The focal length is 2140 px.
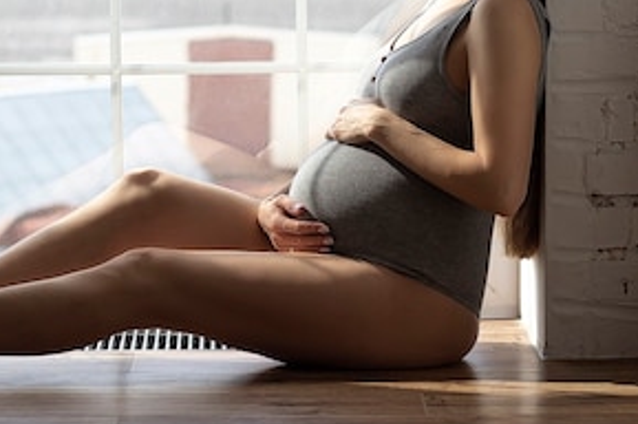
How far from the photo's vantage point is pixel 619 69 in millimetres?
3862

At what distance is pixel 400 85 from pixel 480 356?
534 mm

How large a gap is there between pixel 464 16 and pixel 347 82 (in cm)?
55

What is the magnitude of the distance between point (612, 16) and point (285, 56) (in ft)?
2.38

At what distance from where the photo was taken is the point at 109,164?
4.29 metres

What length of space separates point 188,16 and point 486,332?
33.9 inches

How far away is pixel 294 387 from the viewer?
145 inches

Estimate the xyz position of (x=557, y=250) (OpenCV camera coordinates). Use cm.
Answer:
(43, 7, 391)

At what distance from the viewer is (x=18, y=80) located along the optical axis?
167 inches

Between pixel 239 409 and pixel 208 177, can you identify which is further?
pixel 208 177

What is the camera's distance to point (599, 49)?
152 inches

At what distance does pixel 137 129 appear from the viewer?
428 centimetres

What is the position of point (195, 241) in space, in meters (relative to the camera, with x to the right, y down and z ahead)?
(-0.23, 0.05, 3.93)

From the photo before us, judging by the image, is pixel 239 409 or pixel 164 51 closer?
pixel 239 409

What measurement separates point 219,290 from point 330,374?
0.27 metres

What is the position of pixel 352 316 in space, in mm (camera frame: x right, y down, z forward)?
(57, 181, 3695)

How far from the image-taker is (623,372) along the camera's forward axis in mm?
3820

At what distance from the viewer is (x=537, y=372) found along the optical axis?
382 cm

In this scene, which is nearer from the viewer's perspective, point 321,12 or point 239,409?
point 239,409

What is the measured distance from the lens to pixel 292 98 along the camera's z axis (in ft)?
14.0

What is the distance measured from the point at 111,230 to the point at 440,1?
0.74 metres
